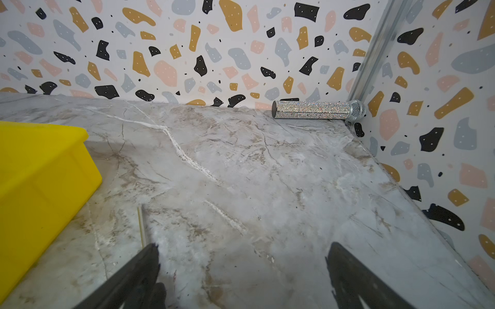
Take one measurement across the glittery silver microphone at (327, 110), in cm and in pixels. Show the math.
Real span ≈ 22.8 cm
Edge pixels: (271, 110), (365, 110)
Span in pixels = 365 - 271 = 94 px
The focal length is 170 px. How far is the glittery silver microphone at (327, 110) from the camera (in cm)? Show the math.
Depth = focal length × real span / span in pixels = 170 × 22.8 / 94 = 41.2 cm
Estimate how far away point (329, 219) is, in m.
0.224
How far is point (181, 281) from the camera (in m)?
0.163
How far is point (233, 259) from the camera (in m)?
0.181
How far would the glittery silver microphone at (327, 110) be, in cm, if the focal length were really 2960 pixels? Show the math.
Depth = focal length × real span / span in pixels = 2960 × 22.8 / 94 = 718.0 cm
